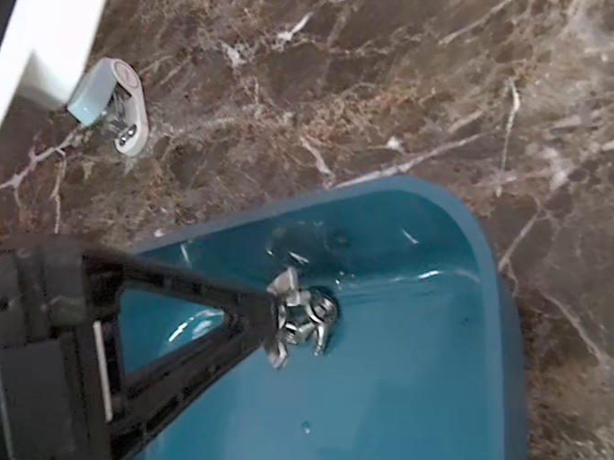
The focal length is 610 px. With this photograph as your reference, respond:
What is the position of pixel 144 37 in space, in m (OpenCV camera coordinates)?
(-0.124, -0.134, 0.504)

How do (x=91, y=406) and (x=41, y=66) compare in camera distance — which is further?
(x=41, y=66)

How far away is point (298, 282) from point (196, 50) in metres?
0.209

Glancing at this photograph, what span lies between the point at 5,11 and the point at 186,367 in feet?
0.341

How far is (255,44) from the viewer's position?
0.421 meters

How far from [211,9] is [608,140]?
0.302m

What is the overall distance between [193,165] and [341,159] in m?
0.121

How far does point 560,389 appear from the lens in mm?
235

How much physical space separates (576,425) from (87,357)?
18.1 cm

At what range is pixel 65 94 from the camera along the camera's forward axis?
18.2cm

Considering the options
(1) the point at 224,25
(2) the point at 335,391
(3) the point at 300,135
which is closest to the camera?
(2) the point at 335,391

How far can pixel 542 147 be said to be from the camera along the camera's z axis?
274 mm

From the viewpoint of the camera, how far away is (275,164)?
37.5 centimetres

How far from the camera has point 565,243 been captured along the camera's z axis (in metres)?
0.254

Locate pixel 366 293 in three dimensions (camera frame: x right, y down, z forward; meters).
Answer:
(0.030, 0.031, 0.303)

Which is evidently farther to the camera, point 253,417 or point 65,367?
point 253,417

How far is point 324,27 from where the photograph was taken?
38.5 centimetres

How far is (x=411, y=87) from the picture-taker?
1.085 feet

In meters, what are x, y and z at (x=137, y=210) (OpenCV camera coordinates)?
(-0.118, -0.010, 0.444)

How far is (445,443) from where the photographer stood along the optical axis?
0.254m

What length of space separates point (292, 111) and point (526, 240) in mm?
170

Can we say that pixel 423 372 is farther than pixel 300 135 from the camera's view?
No

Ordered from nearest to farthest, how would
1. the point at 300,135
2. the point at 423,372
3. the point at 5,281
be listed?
the point at 5,281 < the point at 423,372 < the point at 300,135
